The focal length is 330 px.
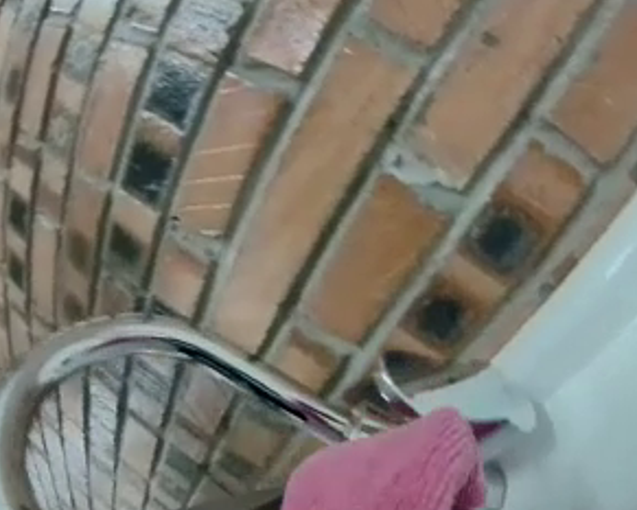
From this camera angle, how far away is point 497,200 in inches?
6.97

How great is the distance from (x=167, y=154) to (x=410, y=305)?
7.85 inches

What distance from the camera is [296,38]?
19.1 cm

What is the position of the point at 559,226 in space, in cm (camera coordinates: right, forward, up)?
(13.7, 16.8, 2.2)

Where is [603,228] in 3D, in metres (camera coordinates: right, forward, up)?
(0.163, 0.159, 0.023)

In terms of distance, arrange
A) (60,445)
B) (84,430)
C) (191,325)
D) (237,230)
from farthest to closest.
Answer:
(60,445) > (84,430) > (191,325) > (237,230)

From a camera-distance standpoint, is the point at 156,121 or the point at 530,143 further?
the point at 156,121

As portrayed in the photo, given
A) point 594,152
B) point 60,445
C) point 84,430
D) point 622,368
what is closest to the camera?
point 622,368

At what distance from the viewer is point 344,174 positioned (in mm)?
201

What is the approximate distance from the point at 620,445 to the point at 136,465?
1.642ft

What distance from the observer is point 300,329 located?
231mm

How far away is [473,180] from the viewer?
17.9cm

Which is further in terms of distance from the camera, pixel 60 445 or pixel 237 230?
pixel 60 445

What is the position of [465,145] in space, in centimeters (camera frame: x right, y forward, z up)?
(8.0, 17.7, 6.3)

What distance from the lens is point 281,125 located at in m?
0.206

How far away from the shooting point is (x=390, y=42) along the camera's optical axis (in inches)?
6.97

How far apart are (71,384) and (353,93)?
44.9cm

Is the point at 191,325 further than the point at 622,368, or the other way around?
the point at 191,325

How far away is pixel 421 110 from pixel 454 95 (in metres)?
0.020

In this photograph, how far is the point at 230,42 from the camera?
8.00 inches

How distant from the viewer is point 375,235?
0.203 m

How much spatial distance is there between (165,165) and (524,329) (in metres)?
0.269

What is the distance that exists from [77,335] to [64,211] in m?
0.217
